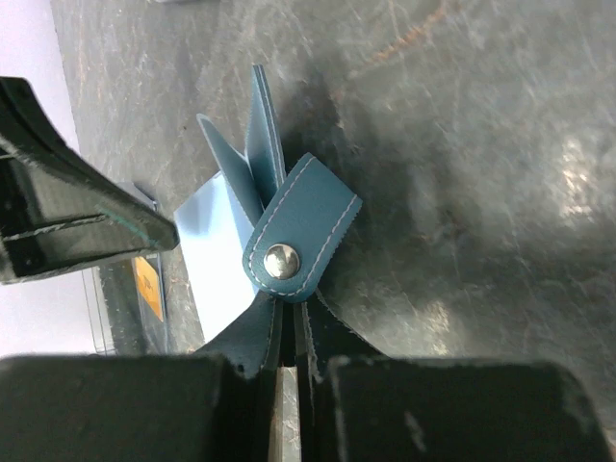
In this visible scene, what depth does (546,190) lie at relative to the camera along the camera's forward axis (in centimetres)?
10.1

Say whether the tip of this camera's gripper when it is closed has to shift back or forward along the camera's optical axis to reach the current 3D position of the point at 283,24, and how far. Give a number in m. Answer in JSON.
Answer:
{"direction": "forward", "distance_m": 0.024}

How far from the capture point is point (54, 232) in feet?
0.673

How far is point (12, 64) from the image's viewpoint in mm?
727

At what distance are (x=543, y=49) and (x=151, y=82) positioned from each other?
304 millimetres

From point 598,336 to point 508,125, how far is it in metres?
0.054

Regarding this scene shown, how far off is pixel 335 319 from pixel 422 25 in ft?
0.284

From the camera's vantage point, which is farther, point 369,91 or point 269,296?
point 369,91

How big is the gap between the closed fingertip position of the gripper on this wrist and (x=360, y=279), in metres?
0.030

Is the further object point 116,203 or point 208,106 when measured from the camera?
point 208,106

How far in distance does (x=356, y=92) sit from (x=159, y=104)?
0.741 ft

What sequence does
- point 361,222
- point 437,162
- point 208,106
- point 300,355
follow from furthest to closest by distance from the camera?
1. point 208,106
2. point 361,222
3. point 437,162
4. point 300,355

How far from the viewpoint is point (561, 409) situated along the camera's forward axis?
31mm

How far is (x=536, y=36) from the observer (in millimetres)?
96

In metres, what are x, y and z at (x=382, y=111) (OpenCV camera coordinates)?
(0.025, -0.040, 0.138)

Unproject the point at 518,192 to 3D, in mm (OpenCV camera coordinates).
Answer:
(53, -10, 106)

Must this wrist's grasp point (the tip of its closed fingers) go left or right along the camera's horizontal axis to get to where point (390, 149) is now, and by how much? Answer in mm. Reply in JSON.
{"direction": "right", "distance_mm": 33}

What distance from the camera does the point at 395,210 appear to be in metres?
0.141

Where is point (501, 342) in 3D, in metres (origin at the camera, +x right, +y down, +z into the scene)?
(0.054, 0.031, 0.118)

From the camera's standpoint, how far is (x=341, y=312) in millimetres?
177

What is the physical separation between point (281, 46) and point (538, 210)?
0.408ft

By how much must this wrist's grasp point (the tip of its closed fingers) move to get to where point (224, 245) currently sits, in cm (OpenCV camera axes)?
(-3.6, -1.0, 5.9)

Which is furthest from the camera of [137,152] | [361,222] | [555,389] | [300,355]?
[137,152]

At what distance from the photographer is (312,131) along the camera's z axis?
17.0cm

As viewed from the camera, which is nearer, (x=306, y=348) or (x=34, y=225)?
(x=306, y=348)

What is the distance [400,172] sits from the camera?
0.136 metres

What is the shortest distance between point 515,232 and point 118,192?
18.6 cm
